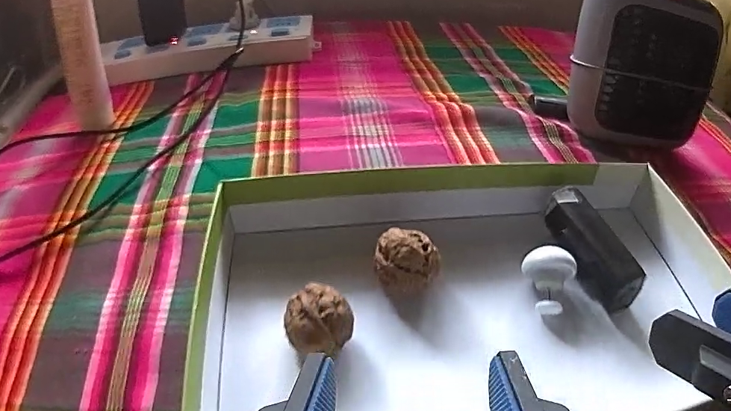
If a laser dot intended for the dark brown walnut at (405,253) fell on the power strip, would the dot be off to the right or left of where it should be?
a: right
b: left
b: left
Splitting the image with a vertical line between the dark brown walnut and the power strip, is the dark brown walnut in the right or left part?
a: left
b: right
b: right
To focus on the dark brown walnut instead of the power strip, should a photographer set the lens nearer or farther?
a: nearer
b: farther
a: nearer
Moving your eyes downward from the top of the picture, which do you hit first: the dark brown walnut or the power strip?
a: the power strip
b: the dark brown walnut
a: the power strip
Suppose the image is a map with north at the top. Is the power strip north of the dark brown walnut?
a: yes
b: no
a: yes
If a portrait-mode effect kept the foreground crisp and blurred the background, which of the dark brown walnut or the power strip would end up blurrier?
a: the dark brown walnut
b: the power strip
b: the power strip
